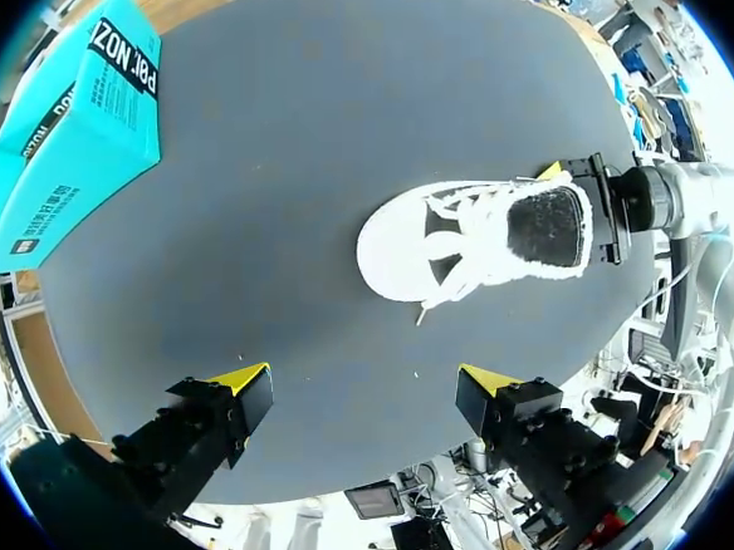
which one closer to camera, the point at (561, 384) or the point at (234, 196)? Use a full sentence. The nearer to the camera, of the point at (561, 384) and the point at (234, 196), is the point at (234, 196).
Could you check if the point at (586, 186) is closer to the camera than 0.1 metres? no
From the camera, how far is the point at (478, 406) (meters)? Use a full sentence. The point at (478, 406) appears at a camera distance of 0.080 metres.
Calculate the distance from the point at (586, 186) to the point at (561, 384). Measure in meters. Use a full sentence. In the real scene, the point at (586, 186) and the point at (561, 384) are separated by 0.292 metres, point to point.
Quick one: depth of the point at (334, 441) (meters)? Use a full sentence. The point at (334, 441) is at a depth of 0.259 metres.
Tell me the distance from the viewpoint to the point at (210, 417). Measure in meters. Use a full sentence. The point at (210, 417) is at a depth of 0.061 metres.
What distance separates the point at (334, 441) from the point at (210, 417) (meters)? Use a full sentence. From the point at (334, 441) to the point at (210, 417) it is 0.247 metres.
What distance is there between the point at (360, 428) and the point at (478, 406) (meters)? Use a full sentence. The real-world distance between the point at (360, 428) and the point at (478, 406) is approximately 0.226 metres.
